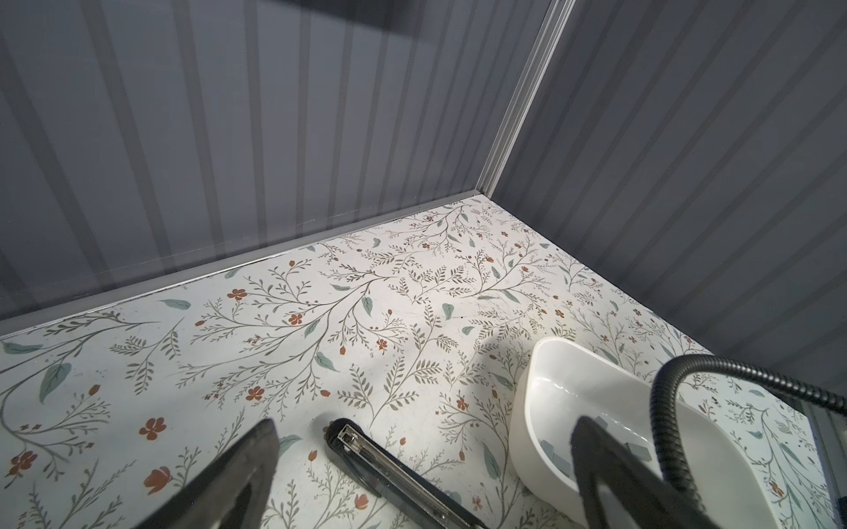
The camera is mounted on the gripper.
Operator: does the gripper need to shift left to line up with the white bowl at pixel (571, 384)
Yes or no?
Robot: no
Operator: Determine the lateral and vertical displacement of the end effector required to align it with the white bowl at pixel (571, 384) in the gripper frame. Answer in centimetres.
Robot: right: 19.4 centimeters; down: 21.3 centimeters
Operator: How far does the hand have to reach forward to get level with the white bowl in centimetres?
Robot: approximately 21.4 centimeters
